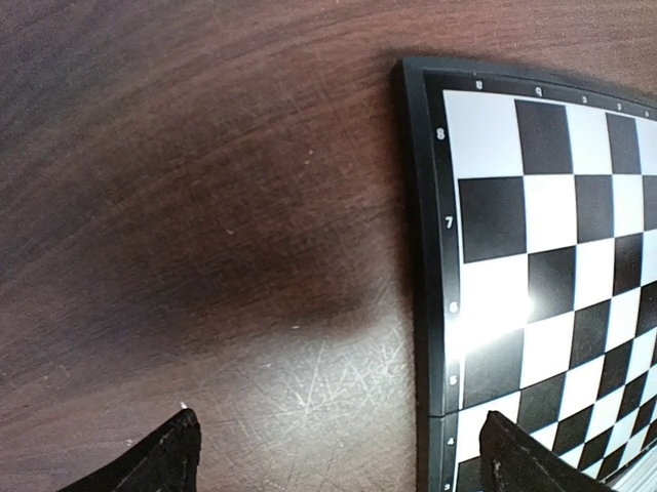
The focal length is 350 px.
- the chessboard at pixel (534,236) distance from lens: 5 inches
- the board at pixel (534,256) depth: 5 inches
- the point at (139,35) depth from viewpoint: 4 inches
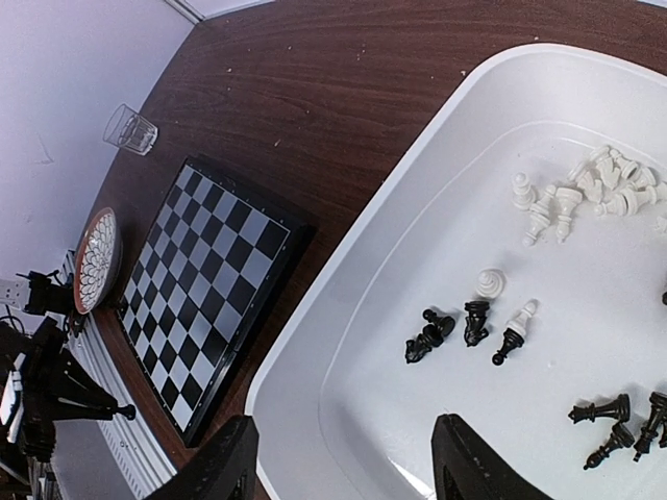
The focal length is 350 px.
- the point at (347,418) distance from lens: 10 inches
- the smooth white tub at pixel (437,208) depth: 9 inches
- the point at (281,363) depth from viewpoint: 9 inches
